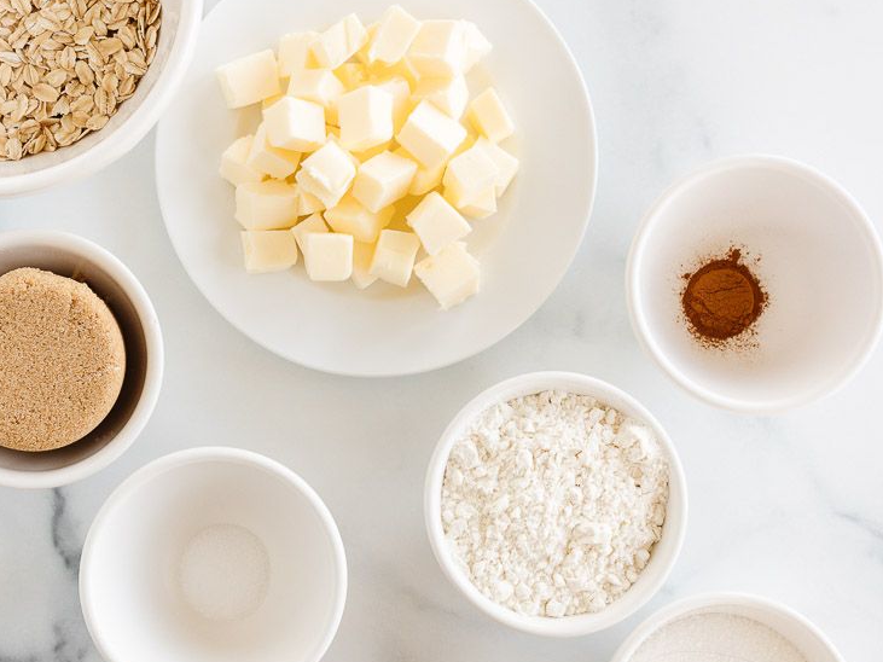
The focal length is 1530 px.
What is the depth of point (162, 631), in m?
0.610
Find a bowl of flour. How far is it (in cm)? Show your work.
Position in the image: (556, 505)
Edge pixels: (480, 394), (628, 615)
Apparent span = √((628 − 480)² + (615 − 394)²) = 266 px
Real span ≈ 10.3 cm
Depth = focal length × real span / apparent span = 1530 × 10.3 / 266 = 59.2 cm
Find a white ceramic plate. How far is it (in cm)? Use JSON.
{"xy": [495, 239], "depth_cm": 61.0}
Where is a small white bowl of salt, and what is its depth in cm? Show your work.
Position in the image: (213, 579)
Edge pixels: (88, 628), (335, 529)
Apparent span = √((335 − 88)² + (628 − 529)²) = 266 px
Real span ≈ 10.5 cm
Depth = focal length × real span / apparent span = 1530 × 10.5 / 266 = 60.4 cm
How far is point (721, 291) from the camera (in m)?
0.620
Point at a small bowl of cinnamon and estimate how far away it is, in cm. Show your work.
Position in the image: (756, 283)
Edge pixels: (638, 231), (876, 338)
Apparent span = √((876 − 638)² + (338 − 231)²) = 261 px
Real span ≈ 10.5 cm
Depth = focal length × real span / apparent span = 1530 × 10.5 / 261 = 61.6 cm
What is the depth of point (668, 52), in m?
0.640
